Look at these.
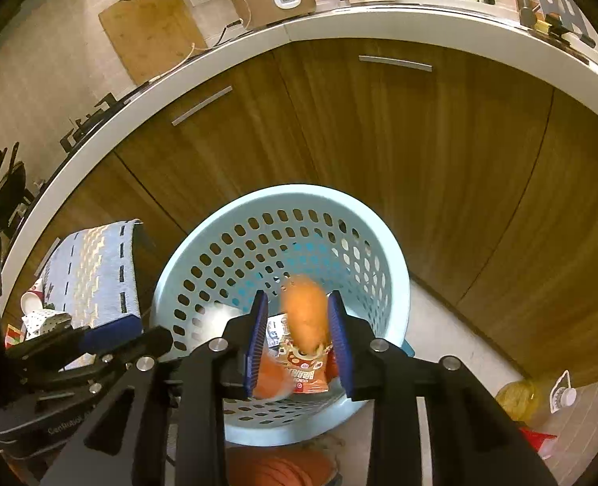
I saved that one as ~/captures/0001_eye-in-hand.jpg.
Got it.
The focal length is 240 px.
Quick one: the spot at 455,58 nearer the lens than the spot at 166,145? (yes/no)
yes

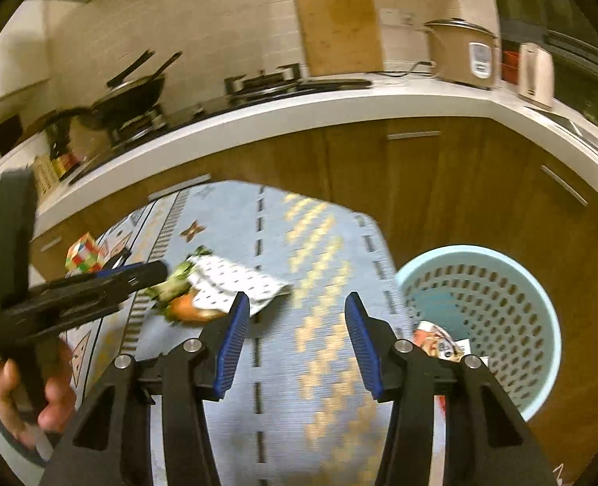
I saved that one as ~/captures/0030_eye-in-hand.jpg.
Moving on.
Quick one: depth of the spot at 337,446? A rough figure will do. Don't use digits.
twelve centimetres

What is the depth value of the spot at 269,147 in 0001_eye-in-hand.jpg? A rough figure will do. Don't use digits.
fifty-seven centimetres

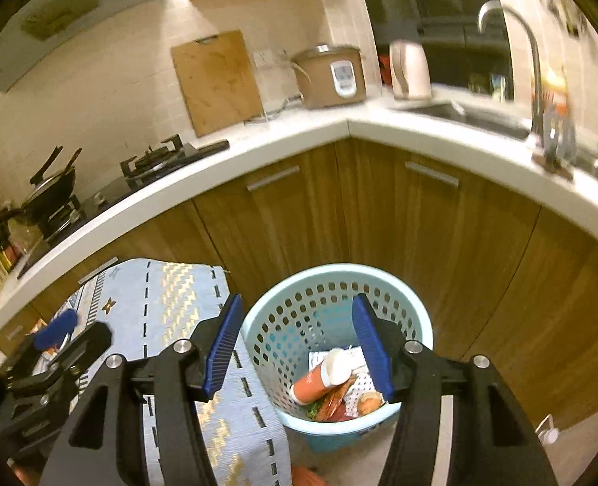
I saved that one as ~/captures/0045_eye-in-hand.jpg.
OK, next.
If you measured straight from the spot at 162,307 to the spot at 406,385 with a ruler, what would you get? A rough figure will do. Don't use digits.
thirty-five centimetres

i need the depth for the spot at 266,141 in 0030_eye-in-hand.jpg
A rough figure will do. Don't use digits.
forty-one centimetres

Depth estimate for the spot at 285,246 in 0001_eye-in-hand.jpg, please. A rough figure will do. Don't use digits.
thirty-five centimetres

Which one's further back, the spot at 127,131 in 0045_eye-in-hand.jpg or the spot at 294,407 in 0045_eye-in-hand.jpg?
the spot at 127,131 in 0045_eye-in-hand.jpg

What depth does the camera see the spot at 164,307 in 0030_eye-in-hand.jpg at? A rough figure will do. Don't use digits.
twenty-two centimetres

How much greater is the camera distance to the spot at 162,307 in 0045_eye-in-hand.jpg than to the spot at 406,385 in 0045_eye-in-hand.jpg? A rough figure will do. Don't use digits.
twenty-five centimetres

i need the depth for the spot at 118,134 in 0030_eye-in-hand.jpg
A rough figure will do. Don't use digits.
fifty-five centimetres

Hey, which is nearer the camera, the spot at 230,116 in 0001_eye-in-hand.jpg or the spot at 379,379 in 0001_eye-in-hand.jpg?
the spot at 379,379 in 0001_eye-in-hand.jpg

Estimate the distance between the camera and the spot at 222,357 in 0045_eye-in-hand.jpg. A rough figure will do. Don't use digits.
eight centimetres

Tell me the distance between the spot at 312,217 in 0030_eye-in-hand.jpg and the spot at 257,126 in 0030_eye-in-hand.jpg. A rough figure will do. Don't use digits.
twenty-one centimetres

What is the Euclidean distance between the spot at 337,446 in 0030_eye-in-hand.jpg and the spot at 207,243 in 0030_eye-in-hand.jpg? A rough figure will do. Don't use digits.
twenty-six centimetres

